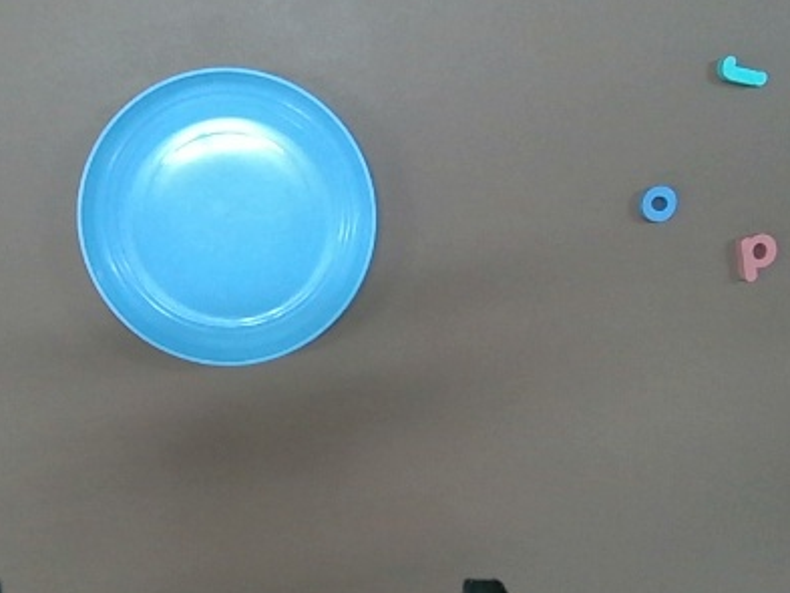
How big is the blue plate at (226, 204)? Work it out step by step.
Physical span ≈ 19.6 cm
Edges: (227, 69), (227, 364)
Span in pixels = 364 - 69 = 295 px
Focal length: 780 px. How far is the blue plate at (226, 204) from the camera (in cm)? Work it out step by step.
Depth = focal length * physical span / span in pixels = 780 * 19.6 / 295 = 51.8 cm
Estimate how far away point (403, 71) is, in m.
0.52
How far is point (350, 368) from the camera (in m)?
0.56
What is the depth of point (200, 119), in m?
0.52
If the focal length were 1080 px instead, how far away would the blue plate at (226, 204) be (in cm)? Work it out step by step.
Depth = focal length * physical span / span in pixels = 1080 * 19.6 / 295 = 71.8 cm
